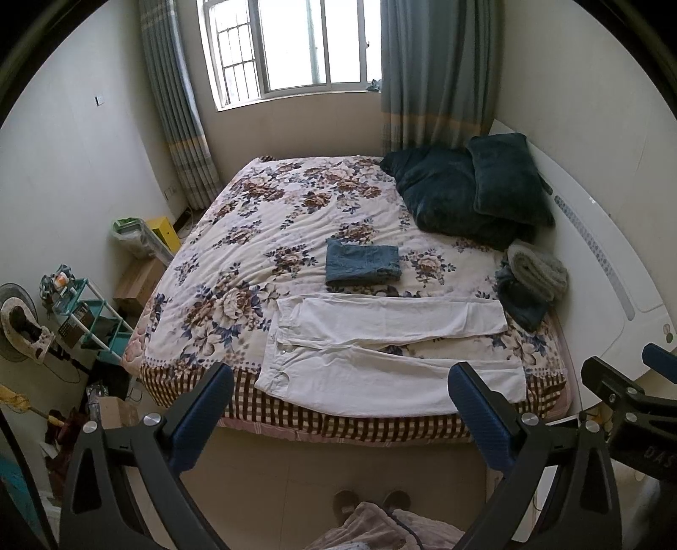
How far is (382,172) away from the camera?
1.582m

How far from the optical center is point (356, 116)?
169.9 centimetres

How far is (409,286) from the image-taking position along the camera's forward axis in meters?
0.975

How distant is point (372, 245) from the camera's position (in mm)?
1124

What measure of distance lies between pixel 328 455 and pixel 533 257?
1.226 meters

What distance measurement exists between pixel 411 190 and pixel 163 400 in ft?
4.895

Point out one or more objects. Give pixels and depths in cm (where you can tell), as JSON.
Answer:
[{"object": "floral quilt", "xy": [271, 220], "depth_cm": 129.4}, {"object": "teal rack", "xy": [93, 321]}]

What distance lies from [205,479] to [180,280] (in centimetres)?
99.3

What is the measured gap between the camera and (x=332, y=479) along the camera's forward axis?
0.911m

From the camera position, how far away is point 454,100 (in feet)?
4.633

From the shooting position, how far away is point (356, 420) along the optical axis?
0.666m

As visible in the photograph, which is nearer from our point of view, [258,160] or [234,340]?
[234,340]

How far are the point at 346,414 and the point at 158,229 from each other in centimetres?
192.9

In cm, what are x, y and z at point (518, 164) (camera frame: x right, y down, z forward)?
(89.4, -61.5, 97.7)

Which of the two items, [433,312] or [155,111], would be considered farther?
[155,111]

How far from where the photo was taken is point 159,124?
1.617 metres

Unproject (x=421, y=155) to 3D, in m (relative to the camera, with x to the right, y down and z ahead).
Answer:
(0.507, -0.822, 1.430)
